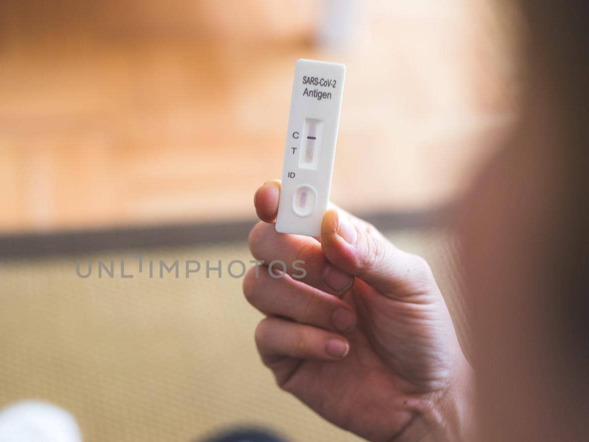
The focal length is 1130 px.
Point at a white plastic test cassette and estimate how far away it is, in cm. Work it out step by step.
Position in the image: (309, 145)
Endpoints: (299, 233), (320, 61)
Span in pixels = √((320 − 299)² + (233 − 61)²) = 173 px
Physical span ≈ 6.8 cm
Distance from the camera = focal length × physical span / span in pixels = 1130 × 6.8 / 173 = 44.4 cm
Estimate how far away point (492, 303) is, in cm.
32.6
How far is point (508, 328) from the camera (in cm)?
32.3
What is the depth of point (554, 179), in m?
0.300
